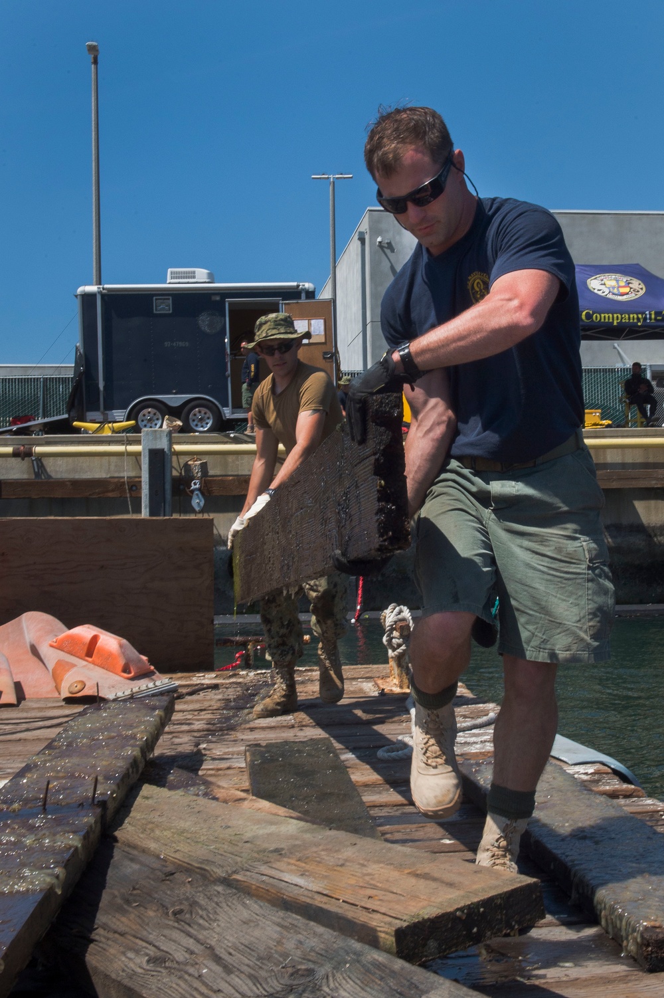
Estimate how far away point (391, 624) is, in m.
4.688
